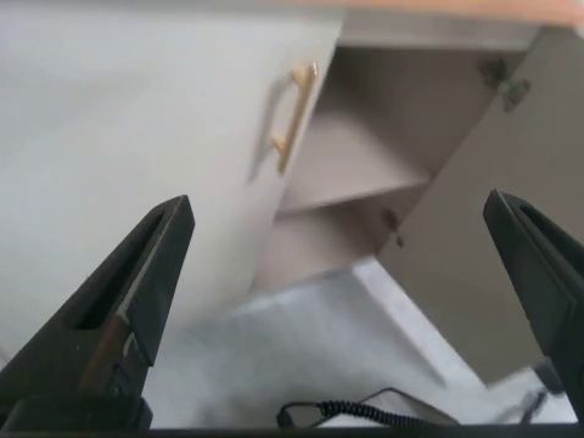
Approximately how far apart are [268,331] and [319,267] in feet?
0.63

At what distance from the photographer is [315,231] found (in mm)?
986

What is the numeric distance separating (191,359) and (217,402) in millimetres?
101

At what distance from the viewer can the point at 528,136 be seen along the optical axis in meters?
0.63

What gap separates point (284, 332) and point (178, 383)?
0.26 m

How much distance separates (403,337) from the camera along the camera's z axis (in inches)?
41.24

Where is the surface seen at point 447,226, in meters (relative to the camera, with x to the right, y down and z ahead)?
(0.327, 0.017, 0.821)

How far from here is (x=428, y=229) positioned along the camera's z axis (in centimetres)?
86.3

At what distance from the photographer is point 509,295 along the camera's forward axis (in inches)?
29.50

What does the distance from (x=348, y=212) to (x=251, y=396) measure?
50.4 cm

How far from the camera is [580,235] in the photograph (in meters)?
0.61

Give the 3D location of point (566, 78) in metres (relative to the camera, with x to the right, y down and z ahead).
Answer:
(0.406, -0.208, 0.566)

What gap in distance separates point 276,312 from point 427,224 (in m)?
0.41

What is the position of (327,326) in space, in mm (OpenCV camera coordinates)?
(90, 268, 983)

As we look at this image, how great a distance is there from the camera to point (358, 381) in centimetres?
94.5

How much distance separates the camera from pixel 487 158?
2.310ft

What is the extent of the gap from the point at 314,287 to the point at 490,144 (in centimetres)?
53.6

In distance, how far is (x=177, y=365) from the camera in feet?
2.69
